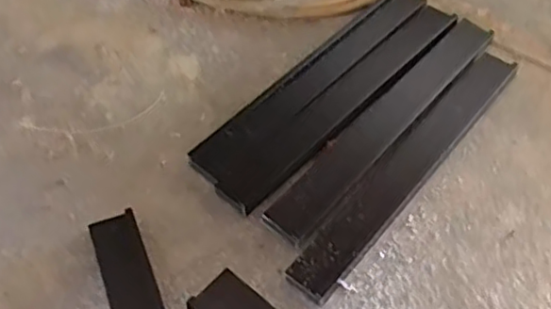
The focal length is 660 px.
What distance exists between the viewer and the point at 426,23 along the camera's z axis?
805 millimetres

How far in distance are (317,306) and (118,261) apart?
187 millimetres

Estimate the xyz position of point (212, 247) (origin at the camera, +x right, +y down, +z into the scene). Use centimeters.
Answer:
(-6.0, 8.9, 63.9)

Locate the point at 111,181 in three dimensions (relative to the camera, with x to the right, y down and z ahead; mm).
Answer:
(-166, 27, 675)

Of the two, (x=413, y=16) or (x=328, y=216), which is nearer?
(x=328, y=216)

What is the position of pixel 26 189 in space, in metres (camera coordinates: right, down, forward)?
(-0.251, 0.036, 0.675)

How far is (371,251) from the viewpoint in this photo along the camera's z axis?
64.0cm

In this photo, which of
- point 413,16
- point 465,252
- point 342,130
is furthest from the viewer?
point 413,16

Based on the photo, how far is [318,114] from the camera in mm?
722

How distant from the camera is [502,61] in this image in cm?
77.6

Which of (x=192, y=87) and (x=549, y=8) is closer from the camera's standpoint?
(x=192, y=87)

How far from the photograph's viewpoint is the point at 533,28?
833mm

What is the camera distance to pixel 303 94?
2.418 feet

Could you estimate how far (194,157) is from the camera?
0.684 metres

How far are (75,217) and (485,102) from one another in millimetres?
458

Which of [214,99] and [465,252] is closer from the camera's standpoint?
[465,252]

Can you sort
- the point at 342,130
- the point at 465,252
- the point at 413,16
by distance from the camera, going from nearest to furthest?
1. the point at 465,252
2. the point at 342,130
3. the point at 413,16

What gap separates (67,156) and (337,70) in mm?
312

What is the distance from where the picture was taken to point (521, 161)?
0.710 m

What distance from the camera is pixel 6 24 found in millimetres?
807

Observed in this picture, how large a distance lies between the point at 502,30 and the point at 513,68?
77 millimetres

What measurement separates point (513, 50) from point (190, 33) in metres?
0.395

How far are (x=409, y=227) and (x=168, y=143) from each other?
0.870 feet
